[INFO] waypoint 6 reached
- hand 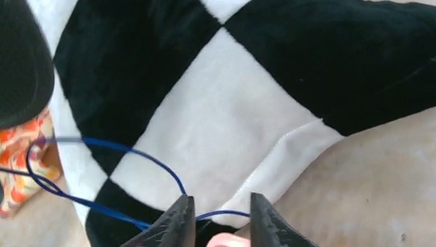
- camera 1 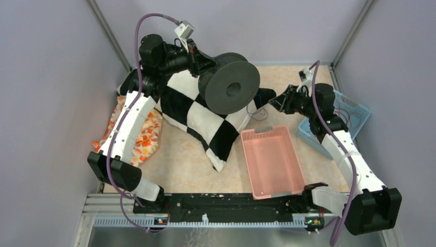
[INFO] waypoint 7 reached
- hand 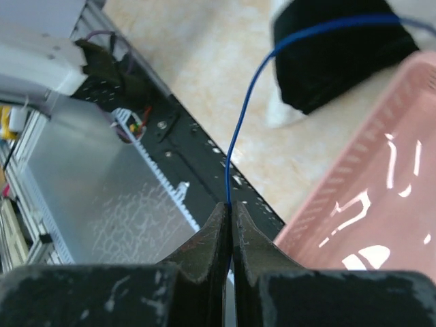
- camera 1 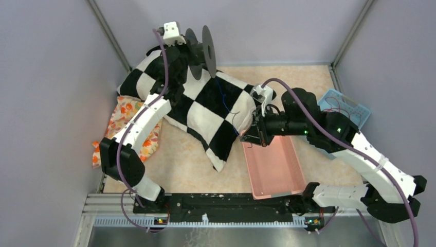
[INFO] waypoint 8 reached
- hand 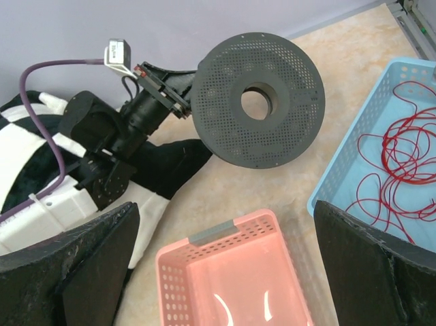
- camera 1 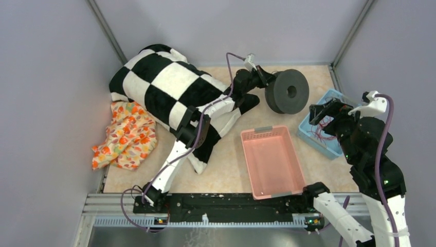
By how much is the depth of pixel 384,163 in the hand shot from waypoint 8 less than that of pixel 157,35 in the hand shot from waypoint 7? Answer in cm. 9.5 cm
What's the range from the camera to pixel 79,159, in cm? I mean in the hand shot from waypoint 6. about 34.4 cm
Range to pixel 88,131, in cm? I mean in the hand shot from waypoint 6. about 33.7 cm
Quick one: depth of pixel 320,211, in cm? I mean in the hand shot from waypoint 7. about 35.5 cm
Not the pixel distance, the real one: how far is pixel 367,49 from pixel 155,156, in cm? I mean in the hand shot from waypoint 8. about 47.5 cm
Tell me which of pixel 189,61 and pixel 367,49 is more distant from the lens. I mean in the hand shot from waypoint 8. pixel 189,61
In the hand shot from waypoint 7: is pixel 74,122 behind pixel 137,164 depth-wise yes
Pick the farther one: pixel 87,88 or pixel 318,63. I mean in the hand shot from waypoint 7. pixel 87,88
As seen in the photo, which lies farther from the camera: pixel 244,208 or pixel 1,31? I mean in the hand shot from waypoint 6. pixel 244,208
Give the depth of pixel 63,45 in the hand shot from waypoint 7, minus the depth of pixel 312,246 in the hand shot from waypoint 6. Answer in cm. 32.9 cm
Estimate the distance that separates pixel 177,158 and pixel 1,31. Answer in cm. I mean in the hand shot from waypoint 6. about 15.8 cm
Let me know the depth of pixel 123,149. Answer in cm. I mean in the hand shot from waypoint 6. about 31.4 cm
